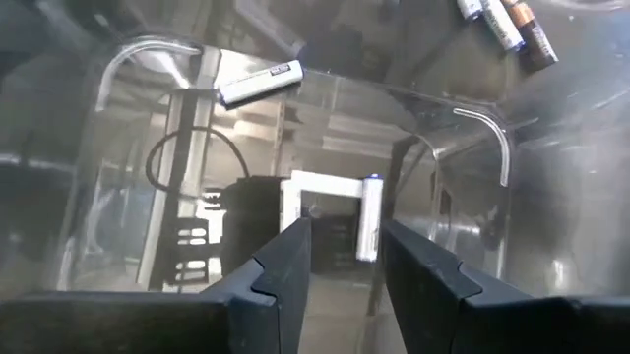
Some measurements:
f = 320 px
Question: In image coordinates where x increases rightward, what sign, negative or positive, does the horizontal displacement from the white cylindrical battery at (372, 182) to the dark copper-tipped battery at (541, 53) have?
Answer: positive

Question: From the camera's view, which of the two is not the leftmost: the white cylindrical battery at (372, 182) or the dark copper-tipped battery at (541, 53)?
Answer: the dark copper-tipped battery

